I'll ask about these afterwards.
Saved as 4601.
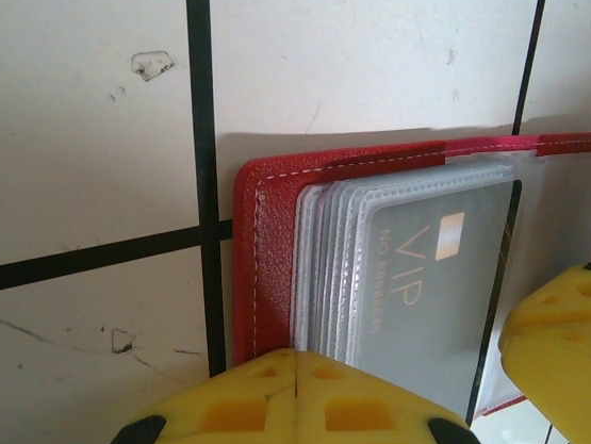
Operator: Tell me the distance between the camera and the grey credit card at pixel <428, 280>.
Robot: Roughly 10.2 cm.
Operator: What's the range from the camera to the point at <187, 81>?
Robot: Roughly 6.8 cm.
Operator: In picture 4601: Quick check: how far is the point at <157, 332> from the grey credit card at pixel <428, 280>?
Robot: Roughly 6.3 cm.
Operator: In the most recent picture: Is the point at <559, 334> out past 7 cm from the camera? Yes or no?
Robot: Yes.
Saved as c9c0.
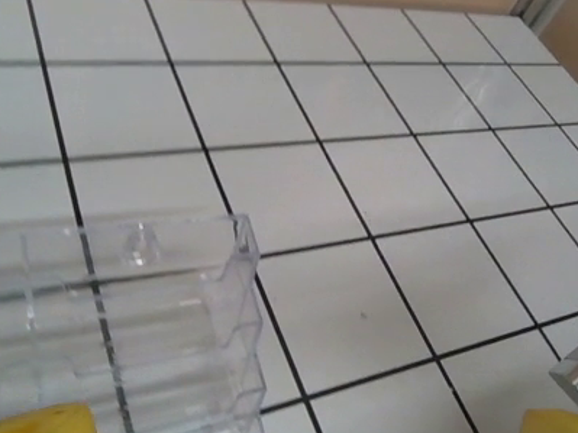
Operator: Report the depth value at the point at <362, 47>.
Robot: Roughly 59.0 cm.
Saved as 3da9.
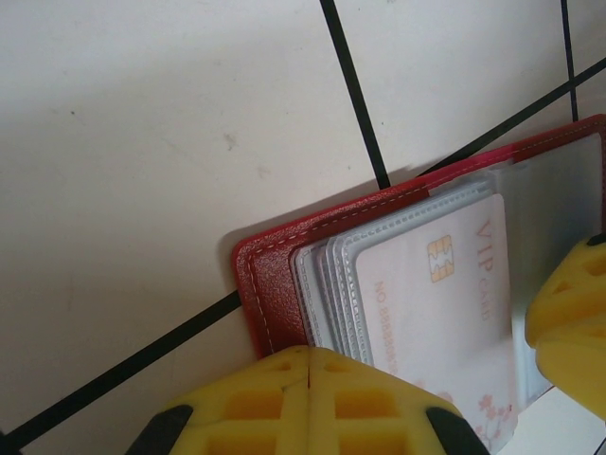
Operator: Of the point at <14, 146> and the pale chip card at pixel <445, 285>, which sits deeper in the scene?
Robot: The pale chip card at pixel <445, 285>.
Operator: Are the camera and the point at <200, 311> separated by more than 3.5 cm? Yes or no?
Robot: Yes.
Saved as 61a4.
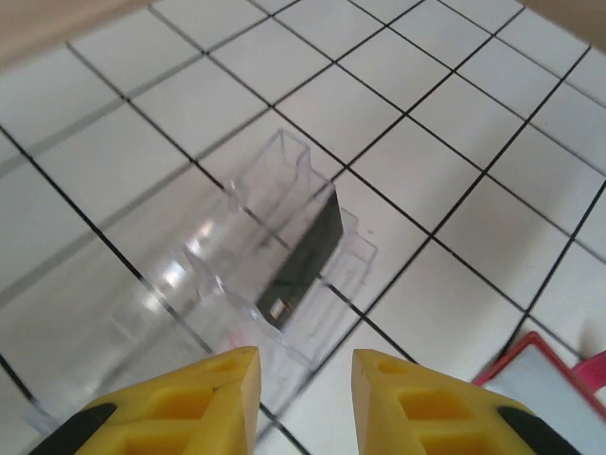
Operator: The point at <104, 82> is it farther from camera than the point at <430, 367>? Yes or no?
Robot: Yes.
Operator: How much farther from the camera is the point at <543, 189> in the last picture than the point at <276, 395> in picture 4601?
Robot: 30.0 cm.
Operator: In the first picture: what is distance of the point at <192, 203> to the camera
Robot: Roughly 7.5 cm.
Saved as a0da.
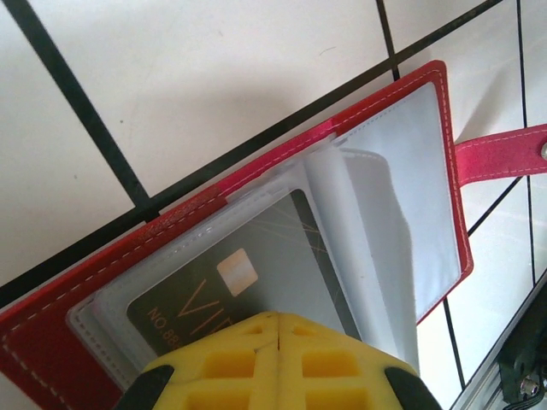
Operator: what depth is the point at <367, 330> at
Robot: Roughly 12.8 cm.
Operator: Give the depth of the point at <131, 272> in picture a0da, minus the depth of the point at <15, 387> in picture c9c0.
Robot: -21.2 cm.
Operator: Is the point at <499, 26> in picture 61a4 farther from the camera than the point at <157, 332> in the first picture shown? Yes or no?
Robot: Yes.
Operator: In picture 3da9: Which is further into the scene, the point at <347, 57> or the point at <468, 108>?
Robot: The point at <468, 108>.
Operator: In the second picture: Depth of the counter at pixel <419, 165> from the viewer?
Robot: Roughly 49.6 cm.
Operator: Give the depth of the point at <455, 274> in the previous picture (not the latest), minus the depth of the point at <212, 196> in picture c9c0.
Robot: -8.7 cm.
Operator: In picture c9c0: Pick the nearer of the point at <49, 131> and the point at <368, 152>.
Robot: The point at <49, 131>.
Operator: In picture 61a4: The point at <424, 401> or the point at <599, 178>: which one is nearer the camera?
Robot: The point at <424, 401>.
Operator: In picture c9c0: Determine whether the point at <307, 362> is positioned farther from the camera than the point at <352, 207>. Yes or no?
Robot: No.
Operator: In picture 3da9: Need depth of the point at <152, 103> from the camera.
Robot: Roughly 7.1 cm.
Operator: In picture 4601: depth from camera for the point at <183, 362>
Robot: Roughly 8.5 cm.
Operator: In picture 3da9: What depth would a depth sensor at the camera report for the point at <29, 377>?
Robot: Roughly 6.8 cm.
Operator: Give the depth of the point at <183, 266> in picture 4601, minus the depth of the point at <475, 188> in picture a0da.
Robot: -9.4 cm.
